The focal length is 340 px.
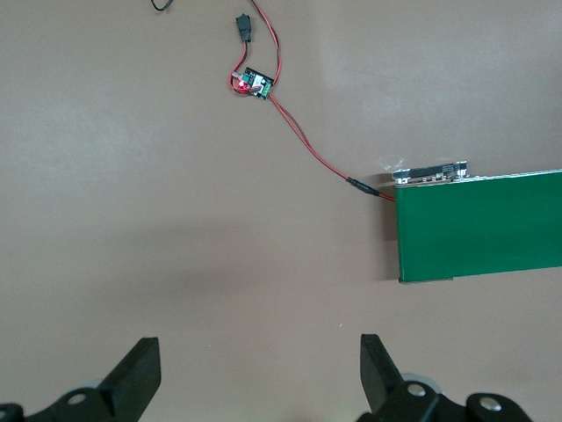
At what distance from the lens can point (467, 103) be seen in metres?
0.545

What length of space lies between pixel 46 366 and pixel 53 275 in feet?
0.623

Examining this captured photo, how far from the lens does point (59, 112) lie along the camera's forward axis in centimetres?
56.9

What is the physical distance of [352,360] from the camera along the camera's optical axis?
0.635 m

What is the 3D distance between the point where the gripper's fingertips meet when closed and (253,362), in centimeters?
52.8

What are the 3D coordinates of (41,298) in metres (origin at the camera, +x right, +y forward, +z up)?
(-0.455, 0.633, -0.157)

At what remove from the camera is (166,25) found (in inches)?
21.23

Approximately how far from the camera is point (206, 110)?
56.2cm

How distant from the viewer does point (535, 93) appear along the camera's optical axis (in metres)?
0.539

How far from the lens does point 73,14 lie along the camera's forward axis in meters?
0.540

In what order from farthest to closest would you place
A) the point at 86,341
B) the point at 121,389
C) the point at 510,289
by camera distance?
the point at 86,341, the point at 510,289, the point at 121,389

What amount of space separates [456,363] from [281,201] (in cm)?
44.4

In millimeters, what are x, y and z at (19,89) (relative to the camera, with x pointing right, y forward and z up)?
(-441, 564, 210)

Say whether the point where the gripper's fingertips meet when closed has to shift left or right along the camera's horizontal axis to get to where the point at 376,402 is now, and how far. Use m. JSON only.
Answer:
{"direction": "right", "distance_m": 0.044}

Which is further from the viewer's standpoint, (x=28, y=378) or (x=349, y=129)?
(x=28, y=378)

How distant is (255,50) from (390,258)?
41.6 centimetres

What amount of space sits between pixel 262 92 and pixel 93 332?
1.777 feet

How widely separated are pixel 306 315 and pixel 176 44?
51.1 centimetres

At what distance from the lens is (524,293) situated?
23.64 inches

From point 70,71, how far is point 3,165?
20.6 centimetres

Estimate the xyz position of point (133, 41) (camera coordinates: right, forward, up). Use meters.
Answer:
(-0.243, 0.545, 0.280)

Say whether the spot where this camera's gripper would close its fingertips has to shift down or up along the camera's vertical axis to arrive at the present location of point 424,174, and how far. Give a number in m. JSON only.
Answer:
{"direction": "up", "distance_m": 0.123}

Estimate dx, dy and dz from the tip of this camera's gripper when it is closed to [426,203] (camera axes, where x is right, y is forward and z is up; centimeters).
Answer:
(22.5, 34.5, 7.9)

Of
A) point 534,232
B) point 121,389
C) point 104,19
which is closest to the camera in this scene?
point 121,389

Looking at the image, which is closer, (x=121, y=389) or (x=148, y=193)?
(x=121, y=389)

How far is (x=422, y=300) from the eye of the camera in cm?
60.9

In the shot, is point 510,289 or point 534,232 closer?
point 534,232
